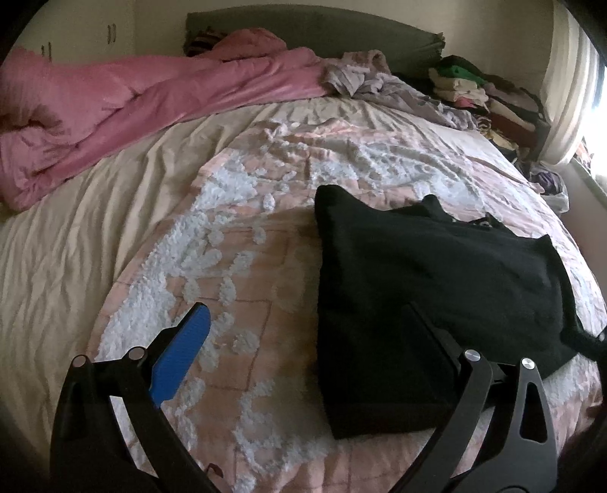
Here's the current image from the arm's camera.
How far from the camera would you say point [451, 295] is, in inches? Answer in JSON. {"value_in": 6.5}
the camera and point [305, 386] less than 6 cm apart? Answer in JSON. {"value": false}
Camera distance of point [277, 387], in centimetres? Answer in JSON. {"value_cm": 13.5}
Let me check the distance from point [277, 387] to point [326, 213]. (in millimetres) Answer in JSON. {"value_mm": 147}
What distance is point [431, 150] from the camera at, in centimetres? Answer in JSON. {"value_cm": 47.2}
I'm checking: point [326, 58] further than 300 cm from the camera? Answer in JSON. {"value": false}
